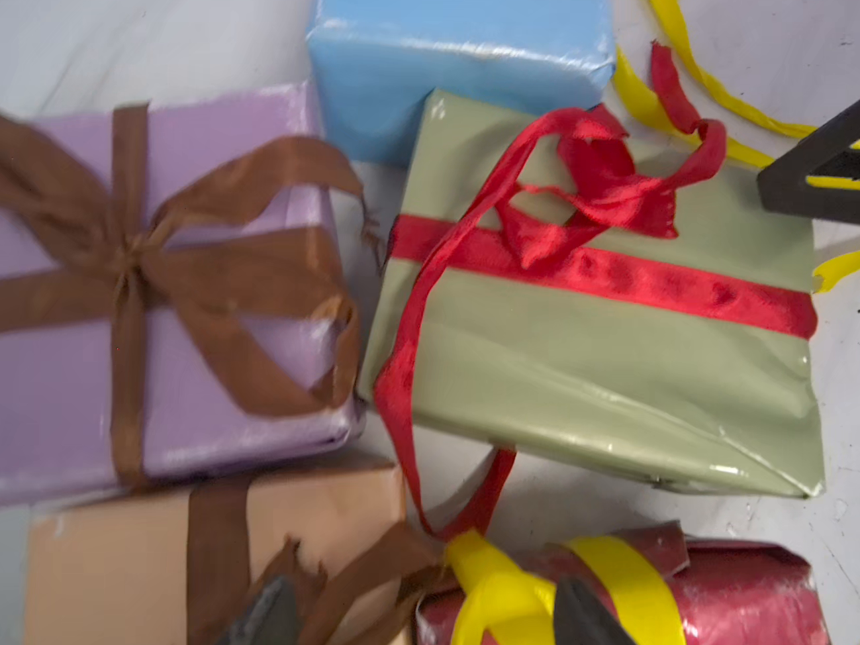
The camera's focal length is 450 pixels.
Relative to the loosened red ribbon at pixel (x=533, y=251), does the yellow ribbon at pixel (x=635, y=92) belong to the background or the foreground of the shot?
Options: the background | the foreground
the background
Measuring the yellow ribbon at pixel (x=635, y=92)'s sideways offset from the gripper along the camera's right-to-left axis, is it positive or negative?
Options: positive | negative
negative
Should the camera pan left to bring the yellow ribbon at pixel (x=635, y=92) to the centre of the shot?
Options: no | yes
no
